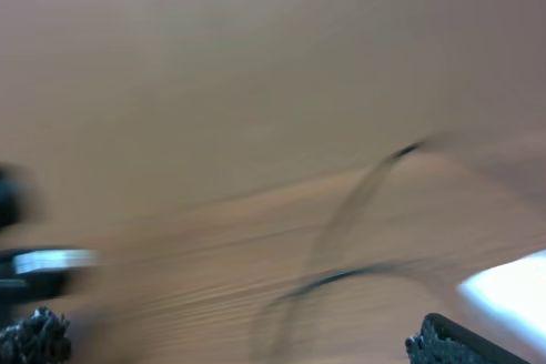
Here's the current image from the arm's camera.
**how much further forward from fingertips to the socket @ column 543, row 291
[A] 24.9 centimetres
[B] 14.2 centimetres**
B

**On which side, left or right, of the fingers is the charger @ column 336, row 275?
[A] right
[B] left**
A

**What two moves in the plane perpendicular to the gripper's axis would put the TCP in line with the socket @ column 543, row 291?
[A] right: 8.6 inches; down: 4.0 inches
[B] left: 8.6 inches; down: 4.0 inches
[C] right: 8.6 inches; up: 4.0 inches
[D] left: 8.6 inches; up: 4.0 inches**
A

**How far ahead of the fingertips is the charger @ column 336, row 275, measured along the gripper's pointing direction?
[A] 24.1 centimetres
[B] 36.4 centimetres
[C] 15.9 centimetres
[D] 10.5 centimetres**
A

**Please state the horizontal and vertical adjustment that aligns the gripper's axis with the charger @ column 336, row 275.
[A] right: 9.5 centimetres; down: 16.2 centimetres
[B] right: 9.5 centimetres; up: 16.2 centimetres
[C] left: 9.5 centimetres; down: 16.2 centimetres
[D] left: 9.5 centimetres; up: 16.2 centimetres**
A

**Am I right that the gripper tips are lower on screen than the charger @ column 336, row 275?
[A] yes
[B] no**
A

